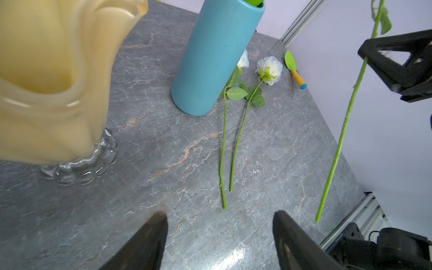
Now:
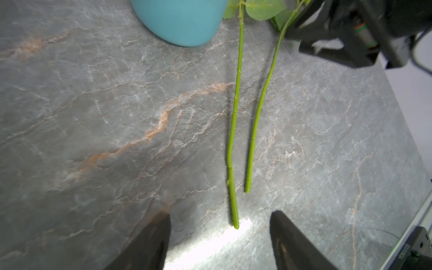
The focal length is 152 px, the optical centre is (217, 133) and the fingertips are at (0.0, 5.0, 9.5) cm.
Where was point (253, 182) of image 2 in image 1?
[234, 186]
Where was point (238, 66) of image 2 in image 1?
[224, 122]
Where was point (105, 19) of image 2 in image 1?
[159, 106]
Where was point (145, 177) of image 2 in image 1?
[180, 181]
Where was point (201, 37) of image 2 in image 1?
[205, 110]
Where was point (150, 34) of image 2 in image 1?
[179, 110]
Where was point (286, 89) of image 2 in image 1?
[252, 134]
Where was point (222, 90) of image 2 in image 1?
[216, 136]
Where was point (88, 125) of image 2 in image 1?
[155, 156]
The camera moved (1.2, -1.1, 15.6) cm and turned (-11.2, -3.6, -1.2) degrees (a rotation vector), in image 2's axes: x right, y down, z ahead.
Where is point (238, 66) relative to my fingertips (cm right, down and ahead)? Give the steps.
Match in image 1: (224, 122)
Lens distortion: small, but non-square pixels can throw off triangulation
Depth ~ 20.1 cm
Right of the camera ~ 2.7 cm
Down from the camera ~ -8.2 cm
Offset = (right, down, depth) - fingertips = (2.7, -8.2, 20.1) - (0.0, 5.0, 9.5) = (2.7, -13.2, 10.6) cm
Between the fingers? no
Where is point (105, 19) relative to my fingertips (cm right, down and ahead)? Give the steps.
Match in image 1: (159, 106)
Lens distortion: small
Without the rotation = (159, 106) rotated by (11.2, 3.6, 1.2) degrees = (168, 74)
Disparity in x = 168 - 105 = 63 px
Pixels from centre = 168 - 217 = -49 px
Depth = (focal length * move right - pixels from centre * move ahead) / disparity = (152 * 1.2 - (-49) * 15.6) / 63 = (182.4 - (-764.4)) / 63 = 946.8 / 63 = 15.0 cm
Right of the camera ~ -11.2 cm
Down from the camera ~ -10.5 cm
Offset = (right, down, depth) - fingertips = (-11.2, -10.5, 15.0) - (0.0, 5.0, 9.5) = (-11.2, -15.5, 5.5) cm
Between the fingers? no
